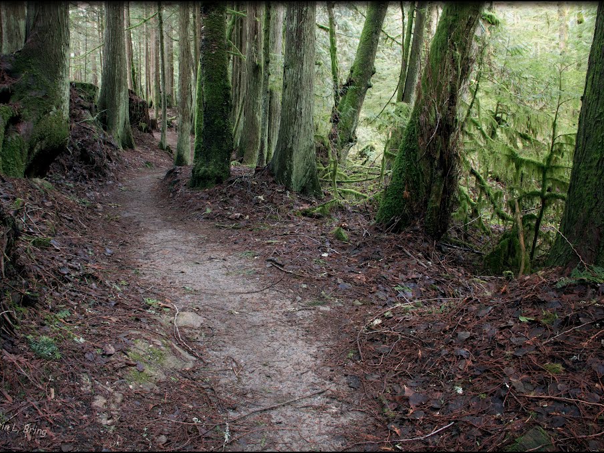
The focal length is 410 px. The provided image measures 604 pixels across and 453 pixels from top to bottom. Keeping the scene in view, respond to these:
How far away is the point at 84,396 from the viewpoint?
3.10 m

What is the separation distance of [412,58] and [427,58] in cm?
550

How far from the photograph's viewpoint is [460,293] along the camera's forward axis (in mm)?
6130

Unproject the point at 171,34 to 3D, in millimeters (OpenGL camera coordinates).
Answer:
(-8020, 11833, -24773)

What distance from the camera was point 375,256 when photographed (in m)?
6.82

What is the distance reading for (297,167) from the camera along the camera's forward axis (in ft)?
31.1

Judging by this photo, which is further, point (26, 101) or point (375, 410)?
point (26, 101)

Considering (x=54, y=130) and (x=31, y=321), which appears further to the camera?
(x=54, y=130)

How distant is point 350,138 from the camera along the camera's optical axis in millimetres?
12306

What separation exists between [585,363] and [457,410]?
3.23 feet

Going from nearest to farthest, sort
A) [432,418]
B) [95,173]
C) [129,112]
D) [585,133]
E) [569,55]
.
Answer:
[432,418] < [585,133] < [569,55] < [95,173] < [129,112]

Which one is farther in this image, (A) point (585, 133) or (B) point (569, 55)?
(B) point (569, 55)

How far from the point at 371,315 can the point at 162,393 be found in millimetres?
2791

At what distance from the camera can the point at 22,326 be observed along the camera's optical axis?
11.1ft

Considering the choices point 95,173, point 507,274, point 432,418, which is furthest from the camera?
point 95,173

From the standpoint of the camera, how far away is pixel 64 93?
7256mm

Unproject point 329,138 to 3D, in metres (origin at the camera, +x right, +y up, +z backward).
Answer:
(0.79, 2.58, -11.96)

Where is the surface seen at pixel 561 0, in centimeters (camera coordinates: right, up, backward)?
(145, 127, -234)

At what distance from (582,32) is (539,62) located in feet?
2.98

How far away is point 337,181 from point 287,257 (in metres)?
4.72

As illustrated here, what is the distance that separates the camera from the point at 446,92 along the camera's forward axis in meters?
6.85

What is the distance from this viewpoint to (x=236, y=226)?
8179mm

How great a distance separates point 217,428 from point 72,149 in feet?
32.1
